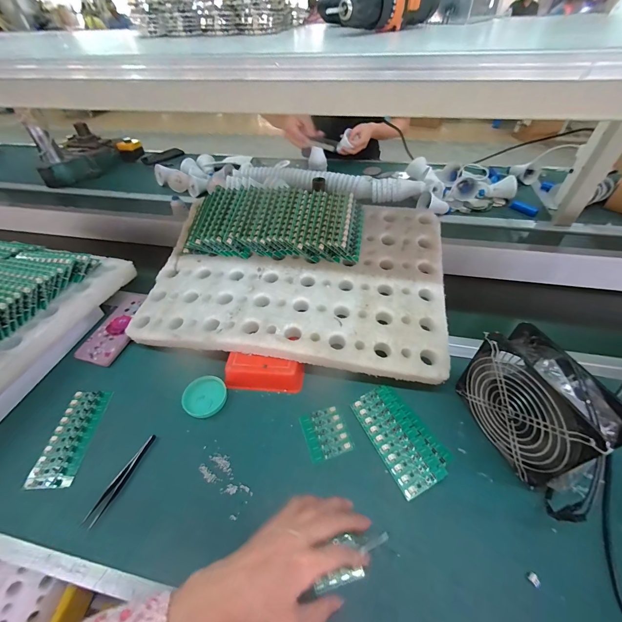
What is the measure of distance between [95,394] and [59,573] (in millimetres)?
227

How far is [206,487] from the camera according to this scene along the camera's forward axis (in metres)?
0.38

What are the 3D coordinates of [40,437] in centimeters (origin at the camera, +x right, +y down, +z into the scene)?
(-39.2, 18.3, 42.2)

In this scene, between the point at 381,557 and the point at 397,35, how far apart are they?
657 millimetres

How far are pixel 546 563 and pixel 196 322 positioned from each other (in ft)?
1.81

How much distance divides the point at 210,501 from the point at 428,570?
0.26 meters

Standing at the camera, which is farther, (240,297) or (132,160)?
(132,160)

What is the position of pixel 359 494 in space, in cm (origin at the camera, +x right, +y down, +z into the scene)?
(6.2, 23.3, 36.9)

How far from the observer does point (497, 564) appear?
317 millimetres

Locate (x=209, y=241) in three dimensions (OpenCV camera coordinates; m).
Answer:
(-0.196, -0.134, 0.562)

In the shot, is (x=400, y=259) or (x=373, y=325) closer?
(x=373, y=325)

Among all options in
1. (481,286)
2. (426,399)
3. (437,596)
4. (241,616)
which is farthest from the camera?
(481,286)

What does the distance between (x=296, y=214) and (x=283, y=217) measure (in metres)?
0.03

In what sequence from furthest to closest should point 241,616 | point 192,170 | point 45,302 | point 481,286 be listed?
point 192,170, point 481,286, point 45,302, point 241,616

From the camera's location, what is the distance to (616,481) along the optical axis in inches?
14.46

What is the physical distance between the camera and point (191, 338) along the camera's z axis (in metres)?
0.48

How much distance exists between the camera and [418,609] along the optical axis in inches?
11.61

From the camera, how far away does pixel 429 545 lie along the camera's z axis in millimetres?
330

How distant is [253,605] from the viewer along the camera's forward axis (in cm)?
24.4

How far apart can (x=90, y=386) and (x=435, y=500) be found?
54.2 centimetres

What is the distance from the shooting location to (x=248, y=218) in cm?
56.9

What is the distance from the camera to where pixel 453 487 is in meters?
0.37

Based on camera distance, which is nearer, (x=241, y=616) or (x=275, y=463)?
(x=241, y=616)
